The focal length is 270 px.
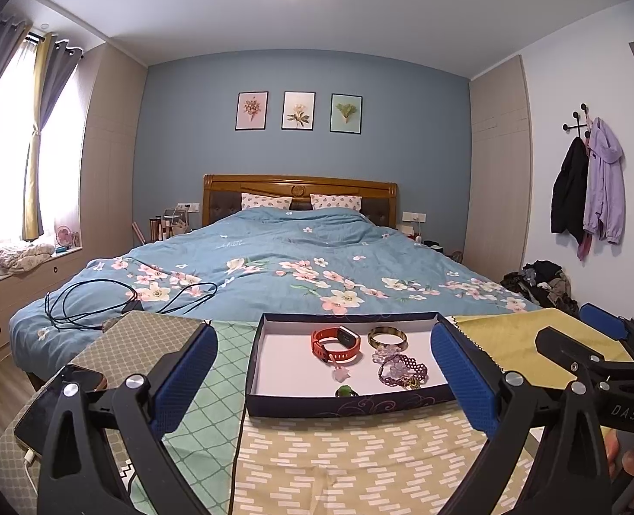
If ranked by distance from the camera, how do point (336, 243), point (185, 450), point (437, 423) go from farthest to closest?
1. point (336, 243)
2. point (437, 423)
3. point (185, 450)

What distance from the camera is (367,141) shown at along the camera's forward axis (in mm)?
2323

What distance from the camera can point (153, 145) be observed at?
7.384ft

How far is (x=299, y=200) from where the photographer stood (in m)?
2.294

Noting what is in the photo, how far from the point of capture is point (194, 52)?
1.943m

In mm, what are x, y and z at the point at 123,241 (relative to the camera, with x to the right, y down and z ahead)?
(-2058, -145, 2273)

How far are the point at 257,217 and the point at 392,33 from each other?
2.007 m

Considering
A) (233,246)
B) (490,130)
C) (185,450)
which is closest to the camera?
(185,450)

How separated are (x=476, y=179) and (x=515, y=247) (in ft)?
2.957

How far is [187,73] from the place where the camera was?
6.837 ft

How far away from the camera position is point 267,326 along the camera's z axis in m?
0.400

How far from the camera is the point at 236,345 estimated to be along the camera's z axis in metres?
0.358

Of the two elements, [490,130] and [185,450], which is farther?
[490,130]

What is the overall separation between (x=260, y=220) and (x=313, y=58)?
1.738 m

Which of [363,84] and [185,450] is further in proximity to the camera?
[363,84]

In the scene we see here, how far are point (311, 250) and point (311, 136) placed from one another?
1528mm

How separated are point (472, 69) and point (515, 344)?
2.922 metres

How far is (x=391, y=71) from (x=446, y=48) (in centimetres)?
65.8

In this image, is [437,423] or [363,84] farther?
[363,84]

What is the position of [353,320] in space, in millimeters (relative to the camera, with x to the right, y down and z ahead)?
(58, 100, 415)

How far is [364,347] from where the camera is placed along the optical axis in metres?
0.373

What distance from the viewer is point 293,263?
0.937m

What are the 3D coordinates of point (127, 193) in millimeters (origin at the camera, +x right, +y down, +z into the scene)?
(-2038, -665, 2271)
